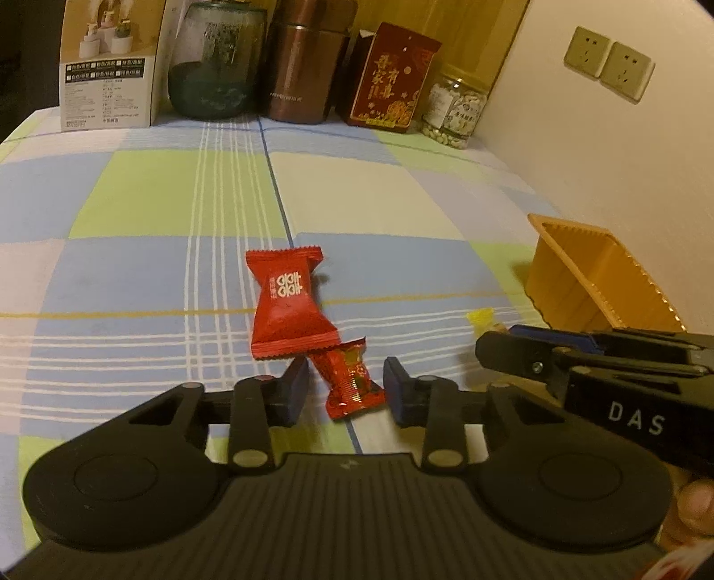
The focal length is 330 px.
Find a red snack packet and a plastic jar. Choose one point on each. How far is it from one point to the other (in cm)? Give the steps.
Red snack packet: pixel (340, 365), depth ≈ 16.7 cm
Plastic jar: pixel (454, 107), depth ≈ 48.1 cm
Gap in the image plane ≈ 38.1 cm
Depth gap = 48.1 − 16.7 = 31.4 cm
Total distance = √(gap in the image plane² + depth gap²) = √(38.1² + 31.4²) = 49.4 cm
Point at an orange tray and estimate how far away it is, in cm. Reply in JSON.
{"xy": [586, 284], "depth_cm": 19.6}
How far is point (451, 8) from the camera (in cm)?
42.1
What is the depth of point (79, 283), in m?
0.161
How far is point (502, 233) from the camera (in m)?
0.355
